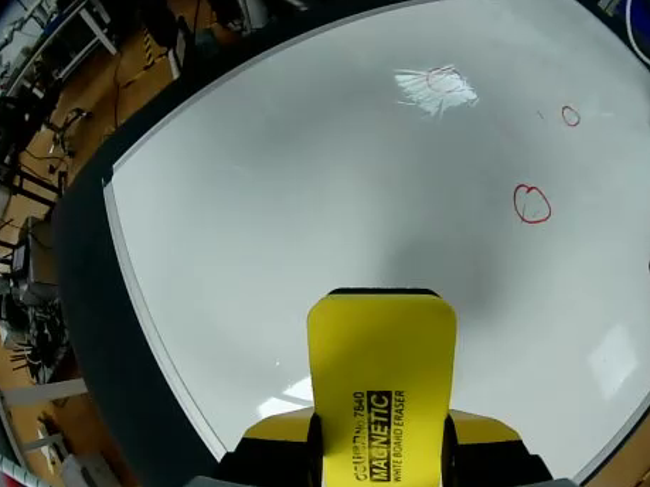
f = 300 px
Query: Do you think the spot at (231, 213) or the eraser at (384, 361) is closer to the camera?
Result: eraser at (384, 361)
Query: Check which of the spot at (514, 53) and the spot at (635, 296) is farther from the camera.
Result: spot at (514, 53)
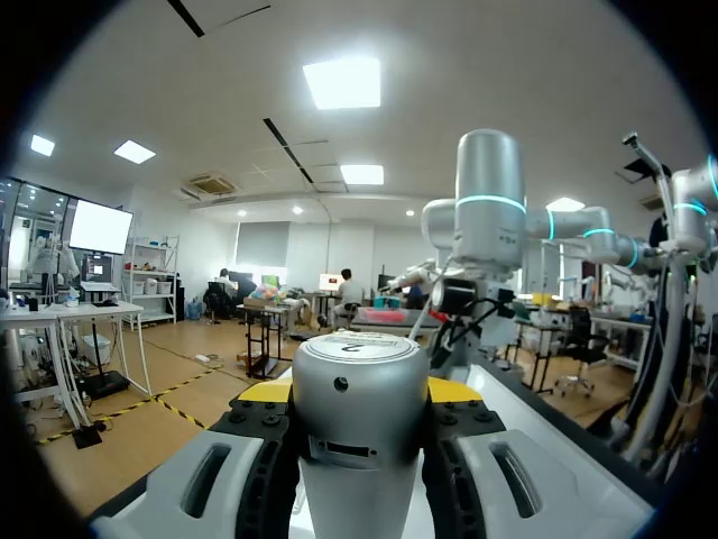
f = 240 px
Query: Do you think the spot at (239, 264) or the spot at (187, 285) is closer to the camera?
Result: spot at (187, 285)
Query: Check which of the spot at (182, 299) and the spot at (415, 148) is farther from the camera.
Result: spot at (182, 299)
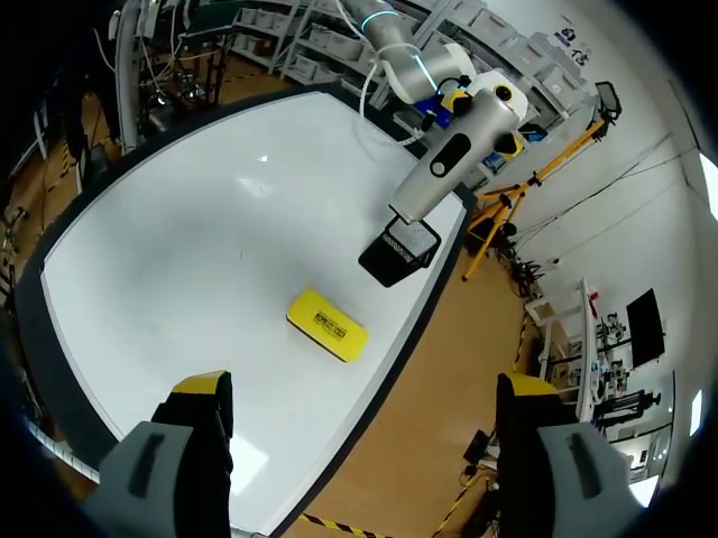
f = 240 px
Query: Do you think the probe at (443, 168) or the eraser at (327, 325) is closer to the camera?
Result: probe
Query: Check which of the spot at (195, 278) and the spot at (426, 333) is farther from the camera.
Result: spot at (426, 333)
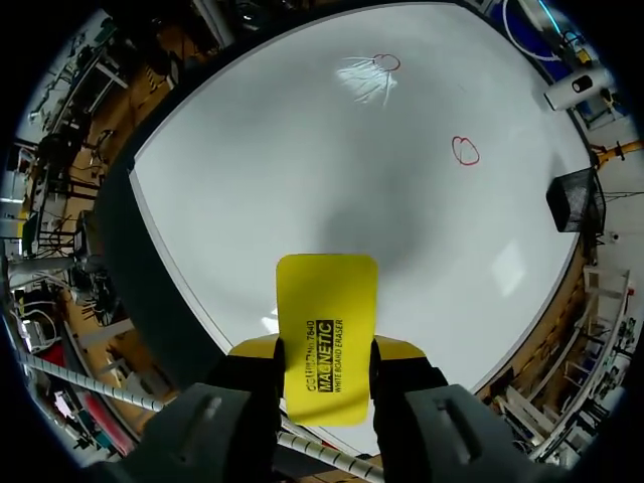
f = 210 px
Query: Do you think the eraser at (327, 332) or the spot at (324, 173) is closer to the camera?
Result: eraser at (327, 332)
